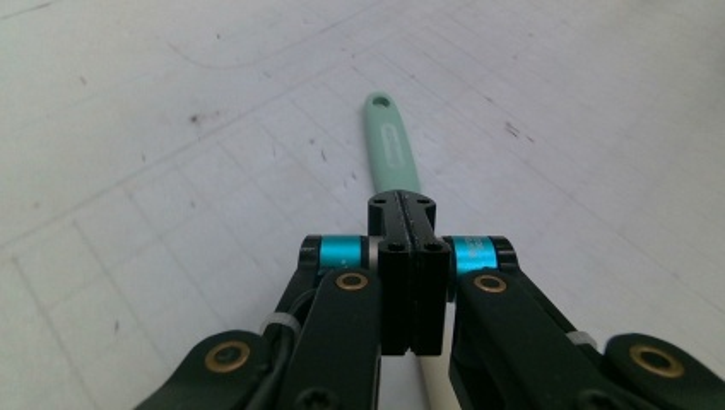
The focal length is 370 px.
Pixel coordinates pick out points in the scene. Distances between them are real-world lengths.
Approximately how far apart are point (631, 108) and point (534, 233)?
10.7cm

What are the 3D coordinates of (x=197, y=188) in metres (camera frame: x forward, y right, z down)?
(0.147, -0.065, -0.007)

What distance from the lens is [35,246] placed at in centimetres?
12.9

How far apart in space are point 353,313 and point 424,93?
5.91 inches

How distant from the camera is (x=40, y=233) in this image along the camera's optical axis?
132 mm

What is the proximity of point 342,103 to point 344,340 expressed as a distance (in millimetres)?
141

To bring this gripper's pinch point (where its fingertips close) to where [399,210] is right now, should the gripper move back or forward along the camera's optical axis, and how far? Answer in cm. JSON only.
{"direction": "back", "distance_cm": 2.0}

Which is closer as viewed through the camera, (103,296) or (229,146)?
(103,296)

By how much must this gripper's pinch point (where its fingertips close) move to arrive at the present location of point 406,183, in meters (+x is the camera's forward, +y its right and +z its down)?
(0.040, 0.008, -0.016)

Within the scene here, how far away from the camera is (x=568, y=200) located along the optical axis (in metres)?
0.161

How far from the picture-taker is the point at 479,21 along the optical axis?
22.4 centimetres

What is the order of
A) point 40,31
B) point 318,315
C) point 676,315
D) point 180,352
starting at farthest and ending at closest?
1. point 40,31
2. point 676,315
3. point 180,352
4. point 318,315

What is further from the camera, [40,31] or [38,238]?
[40,31]

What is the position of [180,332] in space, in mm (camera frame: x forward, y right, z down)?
(119, -59, 41)

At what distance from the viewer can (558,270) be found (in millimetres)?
143

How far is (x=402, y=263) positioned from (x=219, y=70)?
0.501 ft

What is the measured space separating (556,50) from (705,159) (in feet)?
0.311

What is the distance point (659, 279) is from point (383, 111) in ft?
0.435

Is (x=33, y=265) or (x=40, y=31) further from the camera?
(x=40, y=31)

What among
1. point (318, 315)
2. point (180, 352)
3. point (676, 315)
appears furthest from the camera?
point (676, 315)

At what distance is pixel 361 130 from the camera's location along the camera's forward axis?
6.71 inches

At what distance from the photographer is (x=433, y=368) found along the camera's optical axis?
0.393ft

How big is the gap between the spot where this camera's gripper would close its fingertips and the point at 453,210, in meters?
0.048

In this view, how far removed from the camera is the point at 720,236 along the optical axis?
0.521 feet

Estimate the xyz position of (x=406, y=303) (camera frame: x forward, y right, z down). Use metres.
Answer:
(0.077, 0.009, 0.020)

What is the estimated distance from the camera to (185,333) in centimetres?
11.9

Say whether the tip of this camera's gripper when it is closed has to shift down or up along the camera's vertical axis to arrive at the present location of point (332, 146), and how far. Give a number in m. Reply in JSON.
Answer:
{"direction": "up", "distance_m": 0.034}
